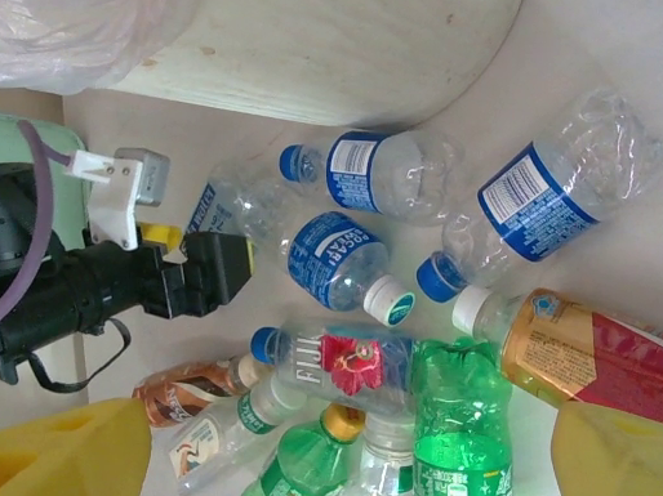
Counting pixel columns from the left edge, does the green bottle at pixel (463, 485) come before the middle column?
no
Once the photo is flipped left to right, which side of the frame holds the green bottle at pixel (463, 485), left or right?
left
